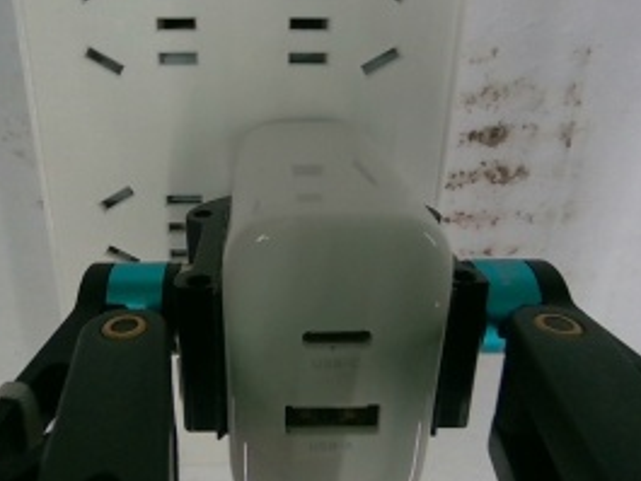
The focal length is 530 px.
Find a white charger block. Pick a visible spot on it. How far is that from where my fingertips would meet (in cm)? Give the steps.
Where the fingertips would meet: at (294, 240), depth ≈ 11.2 cm
White charger block: at (337, 267), depth ≈ 6.6 cm
Ahead = object depth - fingertip depth = 6.6 - 11.2 = -4.6 cm
Right of the fingertips ≈ 0.2 cm
Down from the fingertips ≈ 0.1 cm
Total distance = sqrt(ahead^2 + right^2 + down^2) = sqrt((-4.6)^2 + 0.2^2 + 0.1^2) = 4.6 cm
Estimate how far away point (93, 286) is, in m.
0.085
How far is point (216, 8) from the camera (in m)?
0.099
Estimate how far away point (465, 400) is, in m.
0.084
